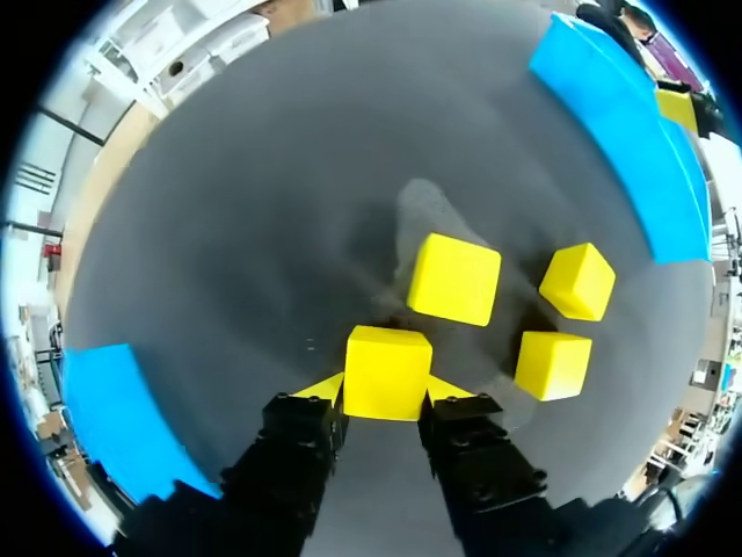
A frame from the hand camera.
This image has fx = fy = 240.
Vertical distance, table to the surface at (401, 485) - 0.0 centimeters
